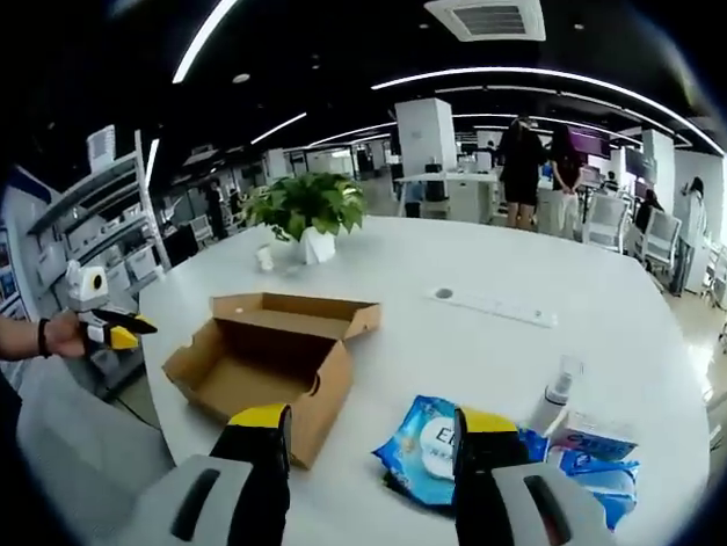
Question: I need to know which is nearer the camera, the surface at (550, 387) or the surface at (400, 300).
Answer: the surface at (550, 387)

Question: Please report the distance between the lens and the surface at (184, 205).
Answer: 4.44 meters

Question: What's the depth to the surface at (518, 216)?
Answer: 2.27 meters

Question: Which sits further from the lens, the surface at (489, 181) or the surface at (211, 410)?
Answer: the surface at (489, 181)

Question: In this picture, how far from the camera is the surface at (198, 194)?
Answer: 4.62 meters

